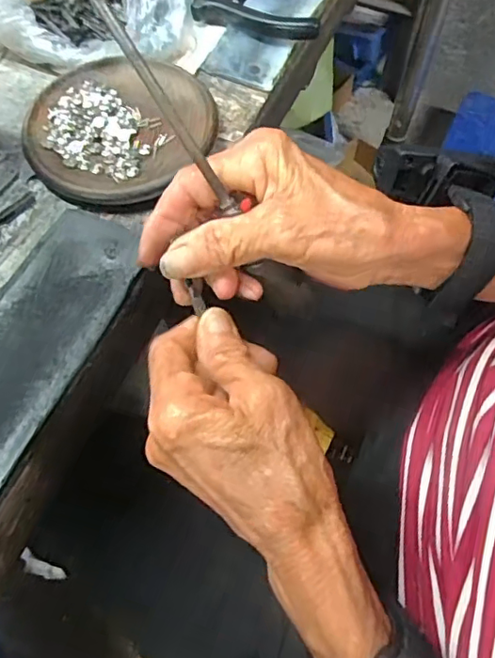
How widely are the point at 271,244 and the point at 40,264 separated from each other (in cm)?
13.1

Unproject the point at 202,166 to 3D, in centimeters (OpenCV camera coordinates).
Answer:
(-1.9, -7.0, 23.0)

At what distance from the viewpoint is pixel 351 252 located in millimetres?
227

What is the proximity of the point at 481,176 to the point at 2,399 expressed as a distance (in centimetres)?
25.5

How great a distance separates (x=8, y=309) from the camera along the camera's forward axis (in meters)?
0.275

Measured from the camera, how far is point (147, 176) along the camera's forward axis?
314 mm

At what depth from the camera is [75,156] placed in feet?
1.054

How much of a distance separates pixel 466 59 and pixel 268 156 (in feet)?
4.319

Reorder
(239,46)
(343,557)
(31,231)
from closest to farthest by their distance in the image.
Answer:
(343,557), (31,231), (239,46)

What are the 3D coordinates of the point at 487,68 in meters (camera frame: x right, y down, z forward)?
(0.593, -0.643, 1.251)

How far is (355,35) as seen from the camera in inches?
42.84

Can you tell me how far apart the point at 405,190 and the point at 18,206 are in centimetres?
22.0

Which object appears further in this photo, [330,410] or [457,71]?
[457,71]

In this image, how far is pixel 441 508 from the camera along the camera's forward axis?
0.273 m

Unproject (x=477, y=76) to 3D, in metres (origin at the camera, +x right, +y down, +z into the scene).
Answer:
(0.562, -0.616, 1.241)

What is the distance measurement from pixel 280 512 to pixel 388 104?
120.9 cm

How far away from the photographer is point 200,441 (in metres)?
0.212

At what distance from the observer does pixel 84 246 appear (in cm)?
29.0

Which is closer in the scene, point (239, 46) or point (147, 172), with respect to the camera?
point (147, 172)

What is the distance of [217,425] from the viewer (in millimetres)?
213

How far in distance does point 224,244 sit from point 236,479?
9.5 cm

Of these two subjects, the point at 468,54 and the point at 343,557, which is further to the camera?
the point at 468,54

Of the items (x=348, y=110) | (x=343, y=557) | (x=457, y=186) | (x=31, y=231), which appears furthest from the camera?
(x=348, y=110)
